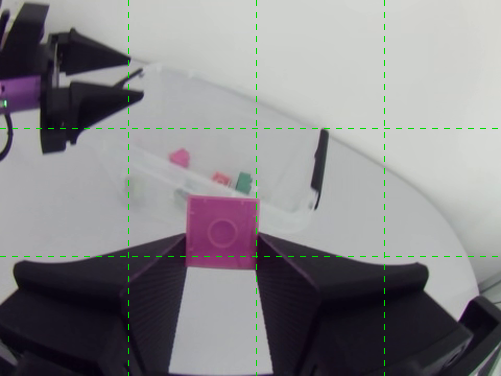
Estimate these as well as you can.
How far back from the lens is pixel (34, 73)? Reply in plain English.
Somewhere near 111 mm.
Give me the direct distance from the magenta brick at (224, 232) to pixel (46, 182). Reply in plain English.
That's roughly 451 mm.
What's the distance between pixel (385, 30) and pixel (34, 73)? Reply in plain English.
~561 mm
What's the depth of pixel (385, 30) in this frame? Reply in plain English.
349 mm, roughly.
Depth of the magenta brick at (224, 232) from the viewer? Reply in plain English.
I'd say 91 mm.
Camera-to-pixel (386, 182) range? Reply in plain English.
Estimated at 535 mm.
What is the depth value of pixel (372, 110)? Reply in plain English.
It's 494 mm away.
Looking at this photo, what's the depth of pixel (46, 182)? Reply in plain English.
333 mm.
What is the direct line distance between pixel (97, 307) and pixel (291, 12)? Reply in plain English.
roughly 563 mm
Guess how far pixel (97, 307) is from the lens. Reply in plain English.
The depth is 32 mm.
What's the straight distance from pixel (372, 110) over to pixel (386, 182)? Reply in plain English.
Straight line: 182 mm.
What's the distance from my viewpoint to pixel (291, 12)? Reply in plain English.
Maybe 409 mm.
